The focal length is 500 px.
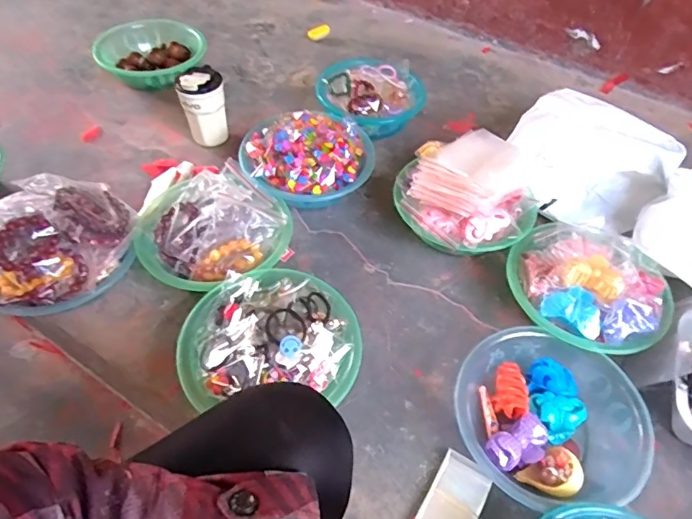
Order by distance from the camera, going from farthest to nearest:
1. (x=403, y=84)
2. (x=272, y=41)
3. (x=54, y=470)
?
(x=272, y=41), (x=403, y=84), (x=54, y=470)

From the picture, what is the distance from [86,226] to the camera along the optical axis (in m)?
0.732

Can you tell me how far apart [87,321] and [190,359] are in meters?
0.225

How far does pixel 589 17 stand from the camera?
1149 mm

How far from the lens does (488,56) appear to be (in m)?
1.279

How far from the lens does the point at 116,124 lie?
1036 mm

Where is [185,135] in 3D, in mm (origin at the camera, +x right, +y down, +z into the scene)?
(-343, -265, 1077)

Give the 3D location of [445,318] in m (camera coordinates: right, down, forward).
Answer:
(0.154, 0.091, 0.767)

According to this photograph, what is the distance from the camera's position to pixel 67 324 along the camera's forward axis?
778 mm

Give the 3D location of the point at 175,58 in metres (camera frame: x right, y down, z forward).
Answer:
(-0.392, -0.461, 1.158)

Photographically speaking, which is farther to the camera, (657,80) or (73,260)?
(657,80)

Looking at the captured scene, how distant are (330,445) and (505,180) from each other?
0.563 m

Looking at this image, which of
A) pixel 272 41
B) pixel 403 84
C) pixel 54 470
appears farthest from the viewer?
pixel 272 41

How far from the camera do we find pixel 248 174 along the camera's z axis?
2.816 ft

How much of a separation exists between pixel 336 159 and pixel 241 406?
0.528 m

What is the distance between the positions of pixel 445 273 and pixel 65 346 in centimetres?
61.6

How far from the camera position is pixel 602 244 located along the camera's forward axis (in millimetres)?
783

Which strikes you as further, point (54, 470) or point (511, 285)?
point (511, 285)

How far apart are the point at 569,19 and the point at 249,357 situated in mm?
1077

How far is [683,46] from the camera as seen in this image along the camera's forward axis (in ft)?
3.606

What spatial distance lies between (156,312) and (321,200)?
32.5 cm

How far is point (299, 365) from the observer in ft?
2.121

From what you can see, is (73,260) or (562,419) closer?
(562,419)
